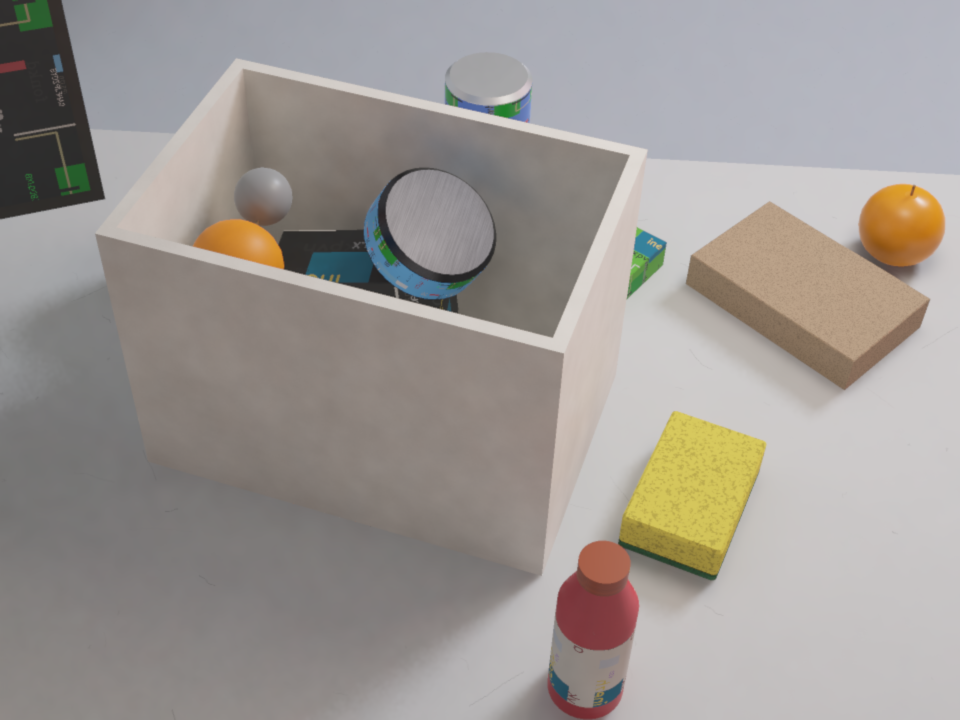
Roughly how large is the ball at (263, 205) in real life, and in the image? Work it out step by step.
Physical size ≈ 3.8 cm
Opposite edges: (263, 168), (263, 225)
Size in pixels = 225 − 168 = 57 px
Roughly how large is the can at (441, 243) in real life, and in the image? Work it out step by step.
Physical size ≈ 8.3 cm
Opposite edges: (381, 193), (478, 274)
Size in pixels = √((478 − 381)² + (274 − 193)²) = 126 px
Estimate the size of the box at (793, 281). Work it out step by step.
Physical size ≈ 16.7 cm
Opposite edges: (722, 234), (893, 348)
Size in pixels = √((893 − 722)² + (348 − 234)²) = 206 px
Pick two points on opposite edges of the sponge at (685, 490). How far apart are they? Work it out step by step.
Physical size ≈ 7.3 cm
Opposite edges: (643, 474), (742, 513)
Size in pixels = √((742 − 643)² + (513 − 474)²) = 106 px
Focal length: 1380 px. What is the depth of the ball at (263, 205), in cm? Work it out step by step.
Depth = focal length × physical size / size in pixels = 1380 × 3.8 / 57 = 92.0 cm
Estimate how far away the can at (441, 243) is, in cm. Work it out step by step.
Depth = focal length × physical size / size in pixels = 1380 × 8.3 / 126 = 90.9 cm
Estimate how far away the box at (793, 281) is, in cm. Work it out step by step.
Depth = focal length × physical size / size in pixels = 1380 × 16.7 / 206 = 111.9 cm
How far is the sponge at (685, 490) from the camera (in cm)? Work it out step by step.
Depth = focal length × physical size / size in pixels = 1380 × 7.3 / 106 = 95.0 cm
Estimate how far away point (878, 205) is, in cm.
114.3
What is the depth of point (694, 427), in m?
0.999
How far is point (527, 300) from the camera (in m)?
1.040
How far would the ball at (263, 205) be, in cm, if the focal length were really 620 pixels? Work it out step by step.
Depth = focal length × physical size / size in pixels = 620 × 3.8 / 57 = 41.3 cm
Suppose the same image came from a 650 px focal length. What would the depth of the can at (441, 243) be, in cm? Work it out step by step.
Depth = focal length × physical size / size in pixels = 650 × 8.3 / 126 = 42.8 cm
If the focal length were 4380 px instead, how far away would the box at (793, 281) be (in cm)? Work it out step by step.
Depth = focal length × physical size / size in pixels = 4380 × 16.7 / 206 = 355.1 cm
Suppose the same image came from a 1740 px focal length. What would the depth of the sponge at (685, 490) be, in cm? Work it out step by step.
Depth = focal length × physical size / size in pixels = 1740 × 7.3 / 106 = 119.8 cm
